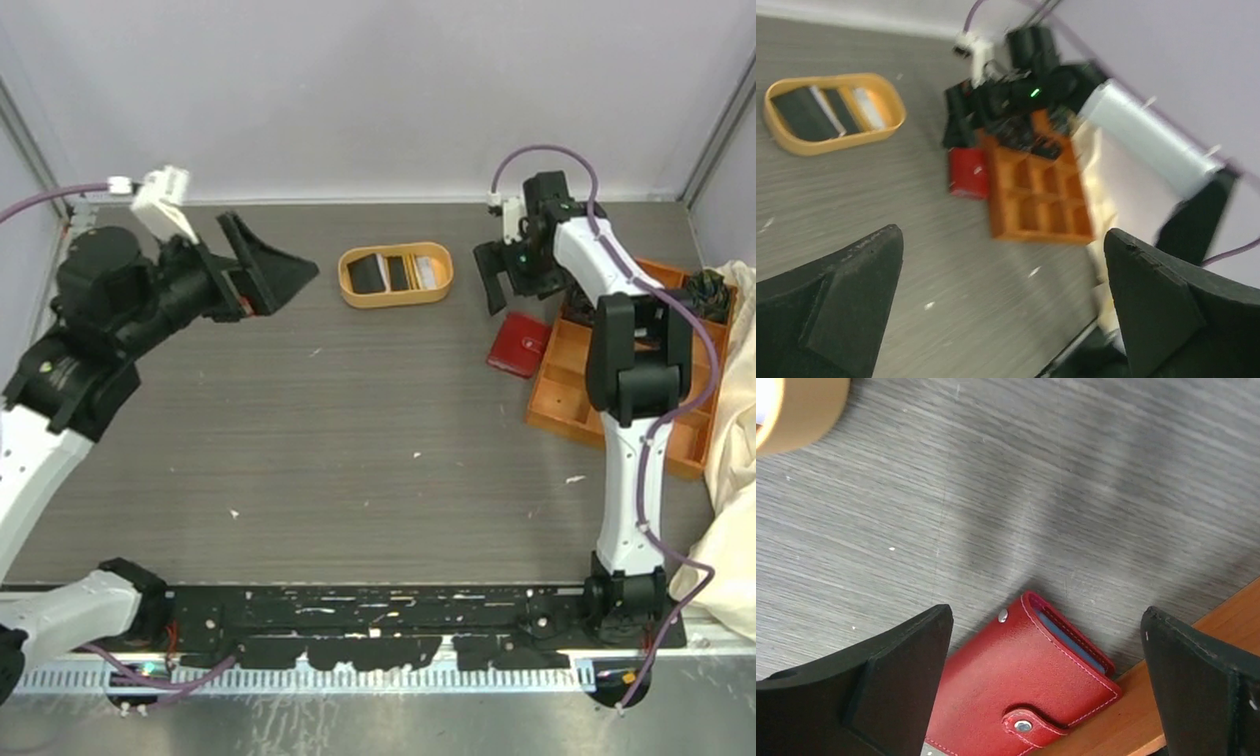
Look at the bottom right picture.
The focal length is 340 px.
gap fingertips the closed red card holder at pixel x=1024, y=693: 6 cm
